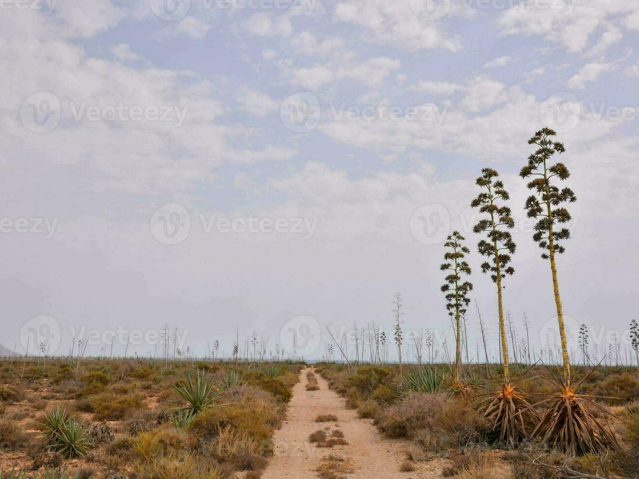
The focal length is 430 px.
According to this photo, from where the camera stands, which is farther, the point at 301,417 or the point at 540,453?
the point at 301,417

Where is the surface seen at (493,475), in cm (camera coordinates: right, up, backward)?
(324, -441, -782)

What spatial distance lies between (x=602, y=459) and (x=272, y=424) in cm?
1094

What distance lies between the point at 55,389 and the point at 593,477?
27638 millimetres

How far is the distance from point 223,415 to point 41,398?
1521 cm

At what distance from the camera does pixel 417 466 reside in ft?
33.5

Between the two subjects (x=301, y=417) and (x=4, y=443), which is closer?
(x=4, y=443)

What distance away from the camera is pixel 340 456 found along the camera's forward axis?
1155 cm

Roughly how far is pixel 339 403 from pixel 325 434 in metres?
8.46

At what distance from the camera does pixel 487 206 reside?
13631mm

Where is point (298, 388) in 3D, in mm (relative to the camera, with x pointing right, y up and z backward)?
(-1531, -11093, -31581)

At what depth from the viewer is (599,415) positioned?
15.3 meters

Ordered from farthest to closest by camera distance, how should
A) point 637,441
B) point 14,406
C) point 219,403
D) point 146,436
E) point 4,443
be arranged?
point 14,406, point 219,403, point 4,443, point 146,436, point 637,441

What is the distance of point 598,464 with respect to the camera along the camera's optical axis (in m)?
7.65

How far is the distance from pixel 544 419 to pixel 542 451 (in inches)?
34.6

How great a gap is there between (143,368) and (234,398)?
77.0 feet

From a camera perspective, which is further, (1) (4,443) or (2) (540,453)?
(1) (4,443)

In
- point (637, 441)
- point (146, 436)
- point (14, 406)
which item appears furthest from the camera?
point (14, 406)

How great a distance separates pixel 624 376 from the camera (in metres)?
24.4

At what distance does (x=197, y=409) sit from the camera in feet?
47.8

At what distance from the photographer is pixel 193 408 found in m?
14.6

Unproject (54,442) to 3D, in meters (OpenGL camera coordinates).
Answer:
(-7.02, -5.39, -11.51)

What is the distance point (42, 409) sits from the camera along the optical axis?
19005 millimetres
